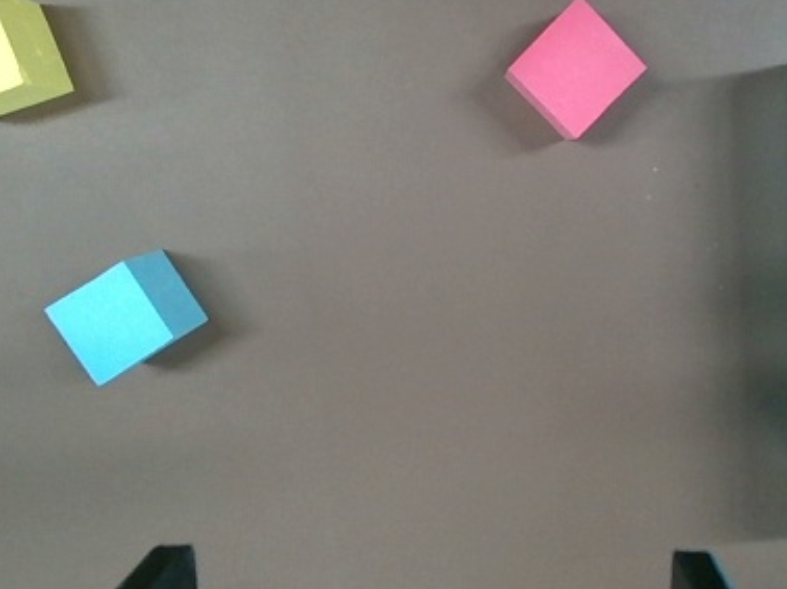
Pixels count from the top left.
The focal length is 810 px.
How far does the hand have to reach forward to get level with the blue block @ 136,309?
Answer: 33.2 centimetres
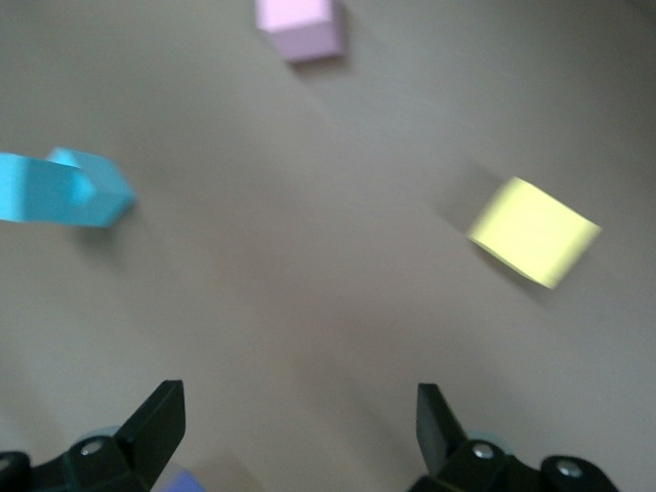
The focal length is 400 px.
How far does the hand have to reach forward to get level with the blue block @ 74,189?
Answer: 26.9 centimetres
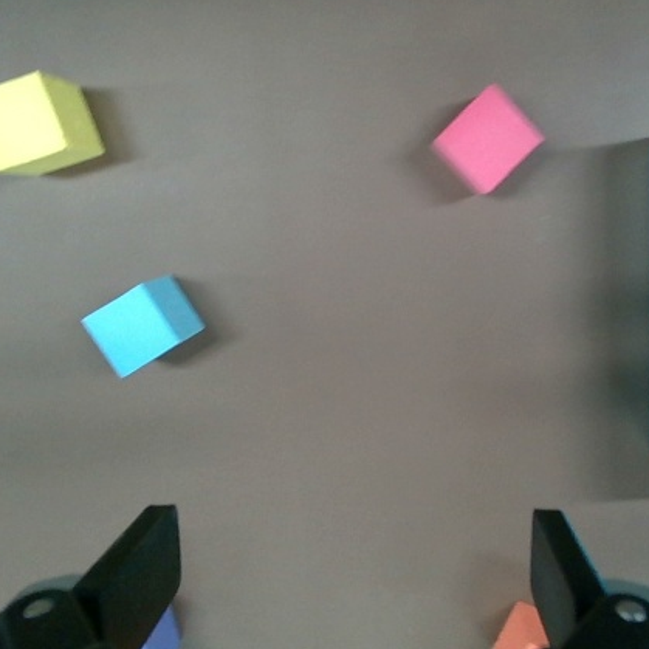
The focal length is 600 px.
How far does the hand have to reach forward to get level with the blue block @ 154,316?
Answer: 32.4 centimetres
